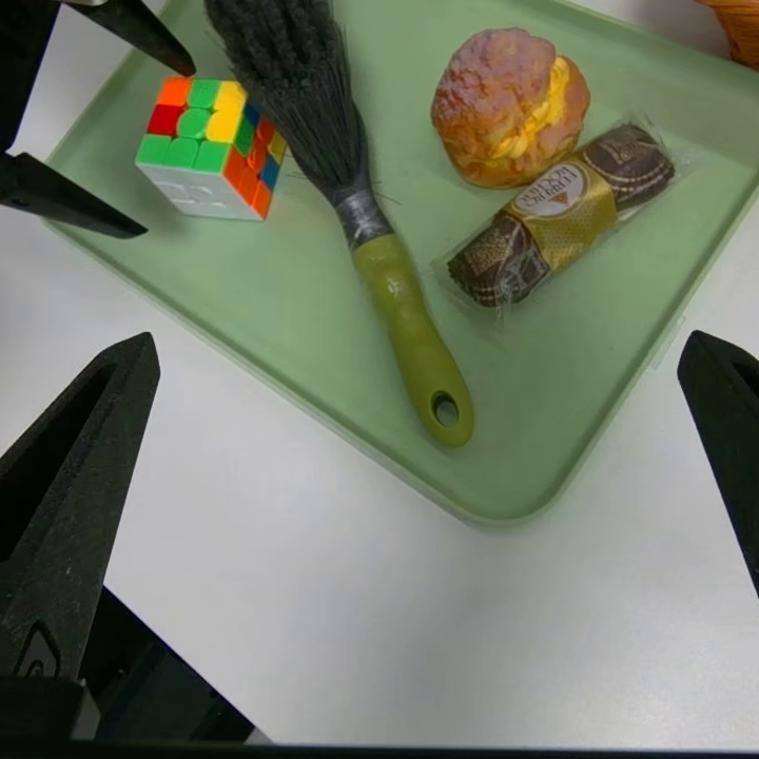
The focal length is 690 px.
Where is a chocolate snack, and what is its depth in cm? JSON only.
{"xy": [546, 228], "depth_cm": 32.3}
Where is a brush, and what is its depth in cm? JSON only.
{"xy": [284, 43], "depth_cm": 33.3}
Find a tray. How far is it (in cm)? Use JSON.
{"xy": [255, 280], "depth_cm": 39.3}
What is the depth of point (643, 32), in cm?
36.3
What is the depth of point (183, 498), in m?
0.372
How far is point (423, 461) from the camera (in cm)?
34.3
